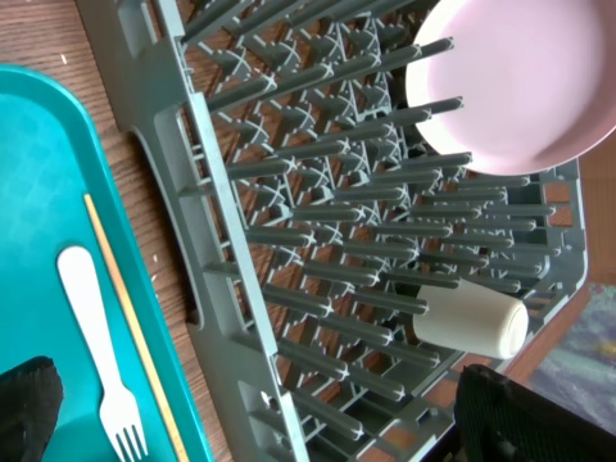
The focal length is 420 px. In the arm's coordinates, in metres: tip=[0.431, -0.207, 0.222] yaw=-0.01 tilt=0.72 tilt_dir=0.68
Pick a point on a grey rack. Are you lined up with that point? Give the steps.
Grey rack: pixel (330, 218)
Spot straight below the gripper: (71, 276)
Gap right in the image ≈ 0.187 m
Gap up in the image ≈ 0.041 m
Image right, in the arm's axes = (cos(yaw), sin(yaw)) = (cos(-0.01), sin(-0.01)) = (1.000, -0.010)
Image up, in the arm's axes = (-sin(yaw), cos(yaw)) = (0.010, 1.000)
Move = gap right × image right + gap up × image up = 0.187 × (1.000, -0.010) + 0.041 × (0.010, 1.000) = (0.187, 0.039) m
New position = tip + move = (0.431, -0.207) + (0.187, 0.039) = (0.618, -0.168) m
Distance to move = √(0.187² + 0.039²) = 0.191 m
Lined up (within 0.02 m)? 0.191 ≥ 0.02, so no
